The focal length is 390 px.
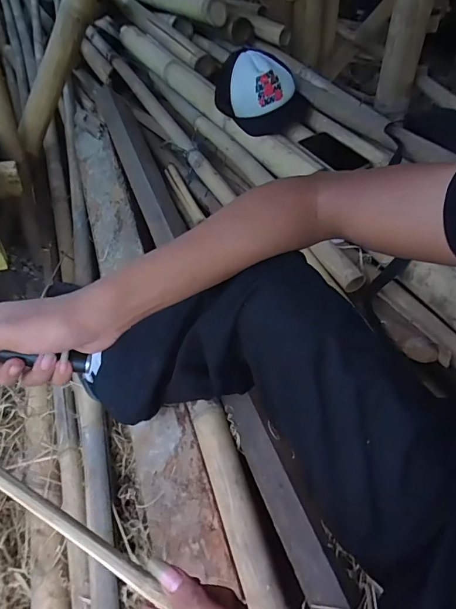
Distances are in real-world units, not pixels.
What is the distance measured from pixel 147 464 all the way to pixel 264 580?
24.8cm

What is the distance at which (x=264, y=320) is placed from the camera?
13.96 inches

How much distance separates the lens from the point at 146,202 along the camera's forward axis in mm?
884

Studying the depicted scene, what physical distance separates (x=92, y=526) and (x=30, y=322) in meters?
0.422

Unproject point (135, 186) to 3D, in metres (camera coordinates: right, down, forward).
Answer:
(-0.219, -0.279, 0.926)

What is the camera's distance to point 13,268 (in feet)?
3.984

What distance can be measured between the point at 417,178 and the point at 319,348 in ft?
0.513

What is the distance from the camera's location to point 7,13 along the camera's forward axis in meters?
1.760

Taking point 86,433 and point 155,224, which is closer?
point 86,433

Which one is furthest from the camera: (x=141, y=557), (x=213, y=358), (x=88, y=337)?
(x=141, y=557)

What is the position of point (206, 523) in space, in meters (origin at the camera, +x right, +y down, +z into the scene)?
(-0.031, 0.314, 0.559)

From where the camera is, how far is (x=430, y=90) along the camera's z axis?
911 mm

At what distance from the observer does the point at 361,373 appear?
35.4 centimetres

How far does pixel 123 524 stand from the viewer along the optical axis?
1.973 ft

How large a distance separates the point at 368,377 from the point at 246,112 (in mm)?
775

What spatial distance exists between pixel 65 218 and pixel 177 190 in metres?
0.293

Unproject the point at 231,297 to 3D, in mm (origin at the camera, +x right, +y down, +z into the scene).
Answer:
(3, -7, 359)

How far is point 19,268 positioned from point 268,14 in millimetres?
1055

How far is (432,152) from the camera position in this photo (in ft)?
2.292

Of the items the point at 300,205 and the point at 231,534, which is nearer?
the point at 300,205

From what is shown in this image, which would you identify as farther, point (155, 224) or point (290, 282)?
point (155, 224)

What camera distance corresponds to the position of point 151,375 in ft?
1.636

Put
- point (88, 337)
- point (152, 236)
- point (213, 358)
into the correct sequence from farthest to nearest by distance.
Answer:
point (152, 236) → point (213, 358) → point (88, 337)
